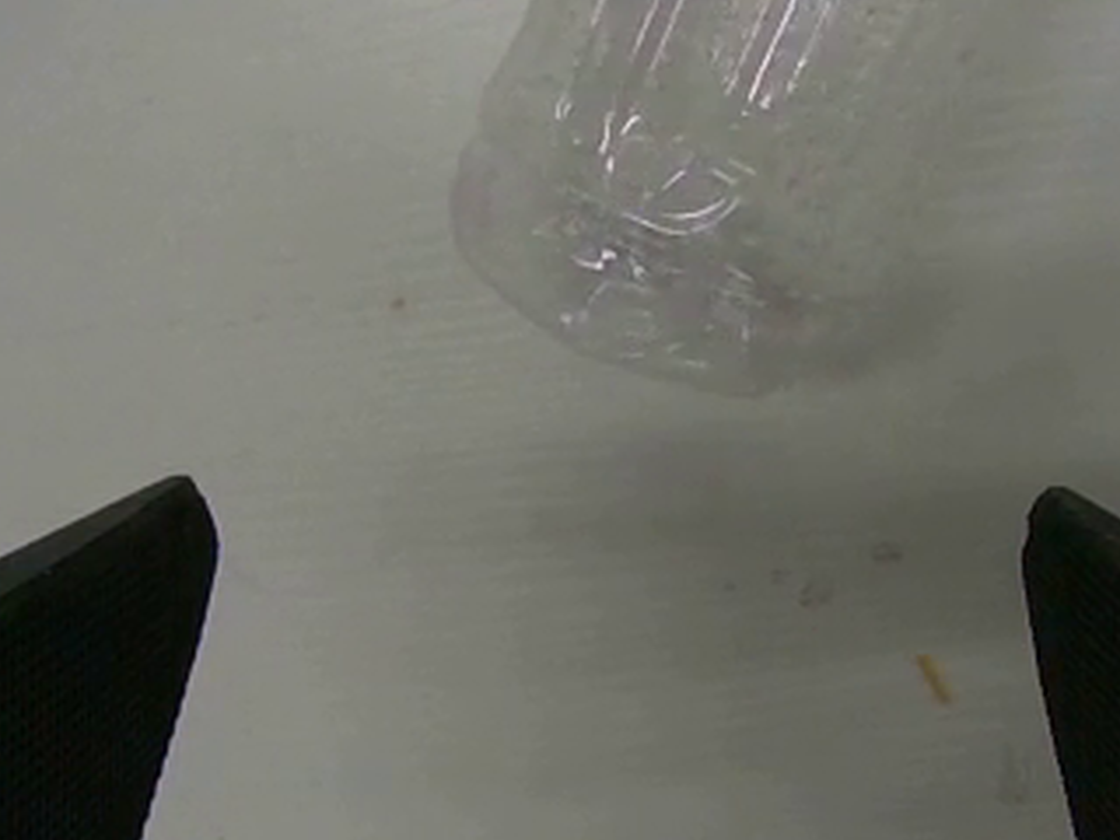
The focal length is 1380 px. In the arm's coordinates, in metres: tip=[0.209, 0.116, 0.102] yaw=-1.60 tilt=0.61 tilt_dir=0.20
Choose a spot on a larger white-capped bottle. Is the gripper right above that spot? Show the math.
Larger white-capped bottle: pixel (684, 190)
Going straight down, the gripper lands at: (723, 307)
Error right in the image ≈ -0.007 m
Error up in the image ≈ 0.021 m
Image right, in the arm's axes = (cos(yaw), sin(yaw)) = (cos(-1.60), sin(-1.60)) = (-0.029, -1.000)
Image up, in the arm's axes = (-sin(yaw), cos(yaw)) = (1.000, -0.029)
Move = error right × image right + error up × image up = -0.007 × (-0.029, -1.000) + 0.021 × (1.000, -0.029) = (0.021, 0.006) m
Target = tip + move = (0.209, 0.116) + (0.021, 0.006) = (0.230, 0.122) m
Length of the move = √(0.021² + 0.006²) = 0.022 m
Lined up (within 0.02 m)? 0.022 ≥ 0.02, so no
